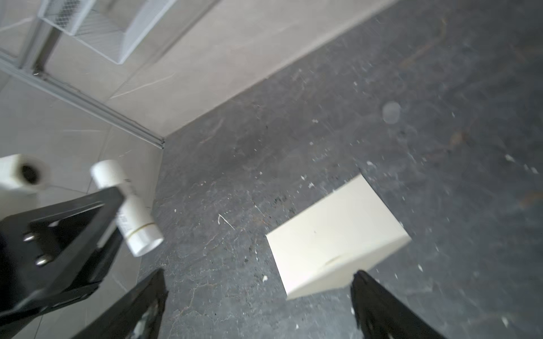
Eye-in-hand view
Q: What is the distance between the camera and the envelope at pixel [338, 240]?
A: about 0.328m
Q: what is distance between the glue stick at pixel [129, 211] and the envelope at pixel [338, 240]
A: about 0.309m
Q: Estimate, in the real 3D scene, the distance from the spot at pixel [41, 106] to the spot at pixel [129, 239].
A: about 0.740m
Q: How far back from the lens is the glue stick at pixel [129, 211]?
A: about 0.171m
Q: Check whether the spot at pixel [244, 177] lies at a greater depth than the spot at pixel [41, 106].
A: no
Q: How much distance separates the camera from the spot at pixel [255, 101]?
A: about 0.576m
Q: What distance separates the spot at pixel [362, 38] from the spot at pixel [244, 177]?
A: about 0.416m
